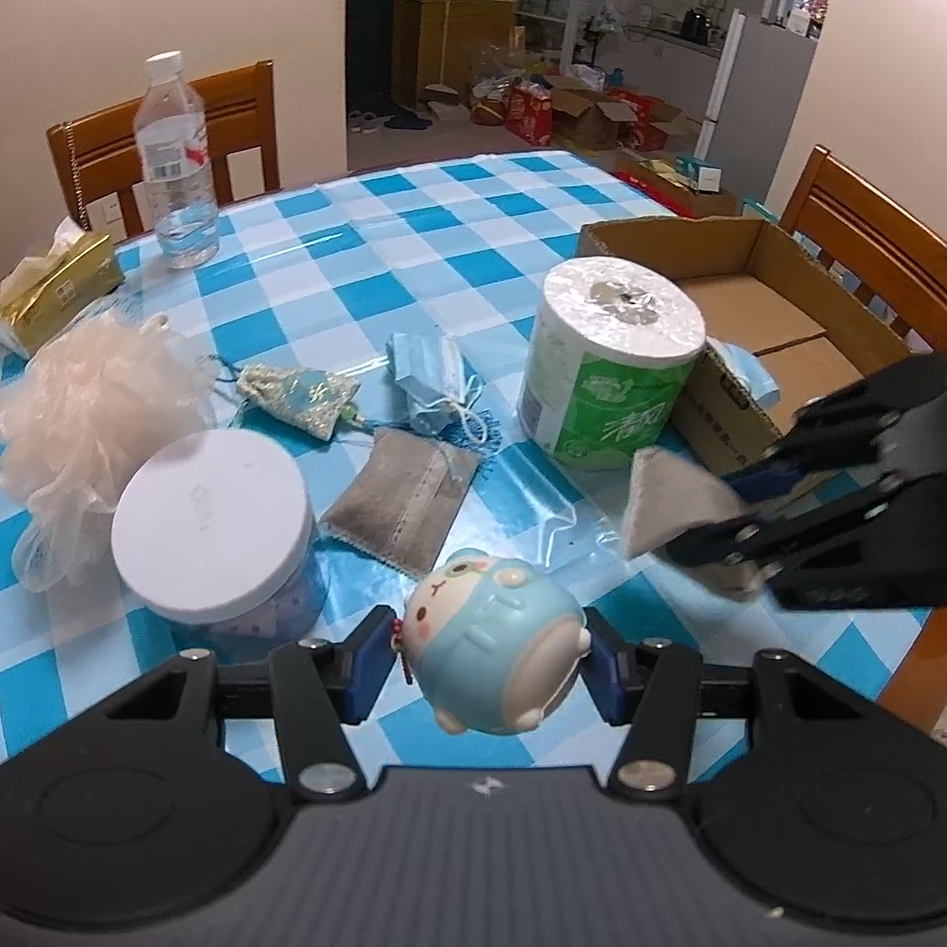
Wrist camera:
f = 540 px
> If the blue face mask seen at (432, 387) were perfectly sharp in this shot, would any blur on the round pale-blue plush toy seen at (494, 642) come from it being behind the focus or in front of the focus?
In front of the focus.
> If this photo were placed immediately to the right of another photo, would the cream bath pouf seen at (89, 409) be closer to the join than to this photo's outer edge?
Yes.
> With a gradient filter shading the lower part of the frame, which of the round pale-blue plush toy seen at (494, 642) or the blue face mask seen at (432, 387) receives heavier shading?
The round pale-blue plush toy.
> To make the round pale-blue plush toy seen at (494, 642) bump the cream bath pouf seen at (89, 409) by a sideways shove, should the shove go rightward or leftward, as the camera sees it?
Leftward.
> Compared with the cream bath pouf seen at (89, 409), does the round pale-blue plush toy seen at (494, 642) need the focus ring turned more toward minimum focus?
Yes.
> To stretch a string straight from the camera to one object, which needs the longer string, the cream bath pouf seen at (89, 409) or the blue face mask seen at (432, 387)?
The blue face mask.
